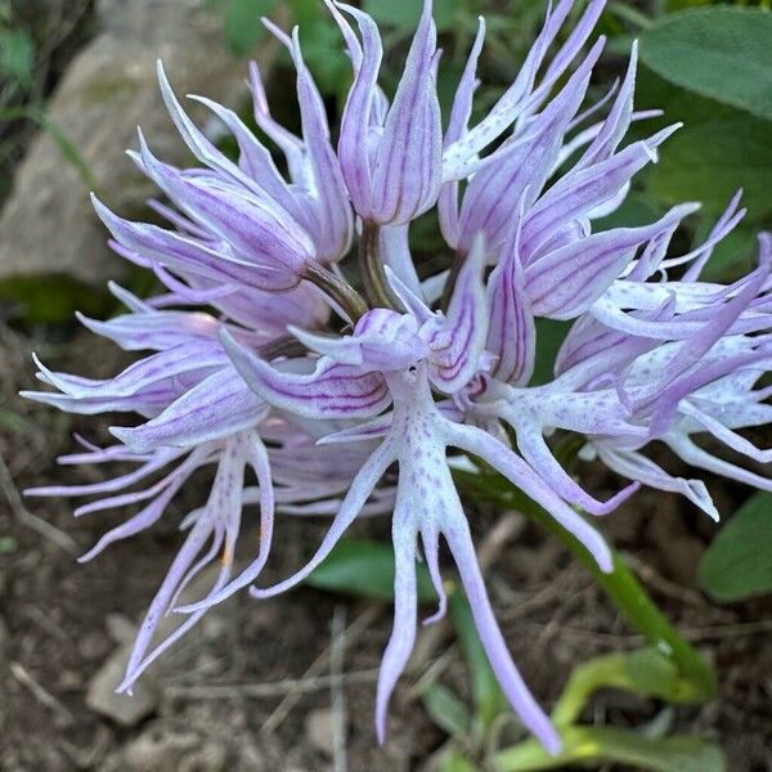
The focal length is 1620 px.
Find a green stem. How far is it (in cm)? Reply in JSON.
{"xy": [614, 587], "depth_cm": 9.8}
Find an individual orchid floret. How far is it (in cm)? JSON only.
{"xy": [416, 454], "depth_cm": 8.1}
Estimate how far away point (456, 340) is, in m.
0.08
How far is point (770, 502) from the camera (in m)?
0.10
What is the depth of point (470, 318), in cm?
7.7
